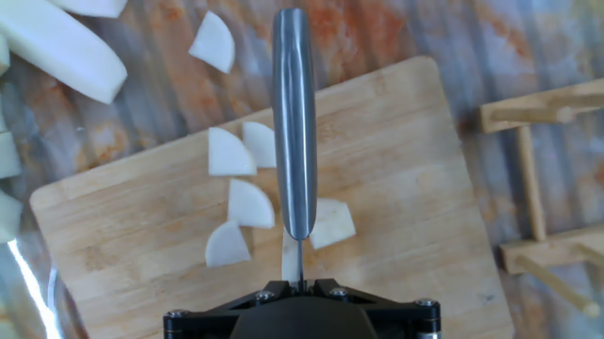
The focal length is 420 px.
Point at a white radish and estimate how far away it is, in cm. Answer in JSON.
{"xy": [212, 48], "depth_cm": 33.6}
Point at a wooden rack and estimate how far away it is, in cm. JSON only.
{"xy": [561, 253], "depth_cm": 33.1}
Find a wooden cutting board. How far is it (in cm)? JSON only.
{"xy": [130, 216], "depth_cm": 34.2}
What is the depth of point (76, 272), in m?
0.349
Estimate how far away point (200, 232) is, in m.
0.340
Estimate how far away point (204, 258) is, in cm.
34.2
